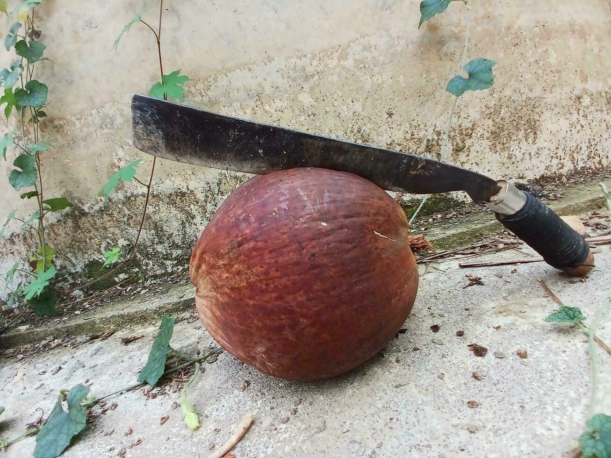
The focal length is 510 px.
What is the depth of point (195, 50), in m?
0.599
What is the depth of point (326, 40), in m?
0.603
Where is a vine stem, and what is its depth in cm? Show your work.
Pixel: (165, 373)
Opposite edges: (84, 406), (221, 350)
Size in pixels = √((221 − 84)² + (406 − 350)²) = 148 px
True size ≈ 14.0 cm
Distance from the camera = focal length × true size / size in pixels = 510 × 14.0 / 148 = 48.2 cm
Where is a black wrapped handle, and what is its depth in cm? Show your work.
Pixel: (549, 237)
Opposite edges: (497, 213), (590, 269)
Size in pixels = √((590 − 497)² + (269 − 213)²) = 109 px
True size ≈ 9.5 cm
Distance from the camera = focal length × true size / size in pixels = 510 × 9.5 / 109 = 44.4 cm
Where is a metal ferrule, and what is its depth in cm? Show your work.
Pixel: (507, 199)
Opposite edges: (488, 207), (523, 193)
Size in pixels = √((523 − 488)² + (207 − 193)²) = 38 px
True size ≈ 3.3 cm
Distance from the camera = focal length × true size / size in pixels = 510 × 3.3 / 38 = 44.3 cm
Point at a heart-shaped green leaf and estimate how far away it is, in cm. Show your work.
Pixel: (474, 78)
Opposite edges: (448, 91), (495, 63)
Size in pixels = √((495 − 448)² + (91 − 63)²) = 55 px
True size ≈ 6.4 cm
Distance from the camera = focal length × true size / size in pixels = 510 × 6.4 / 55 = 59.3 cm
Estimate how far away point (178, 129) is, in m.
0.411
